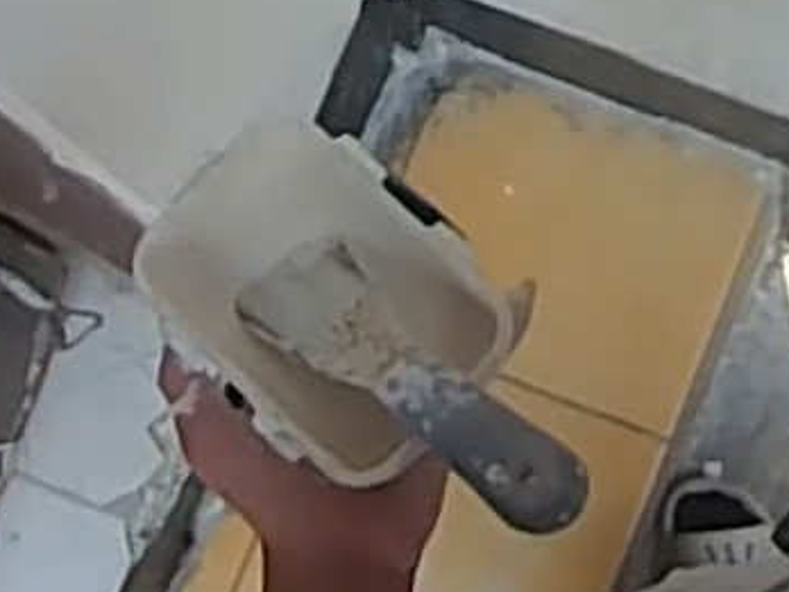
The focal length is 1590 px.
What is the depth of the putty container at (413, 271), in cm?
62.4
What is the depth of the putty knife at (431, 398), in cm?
60.4
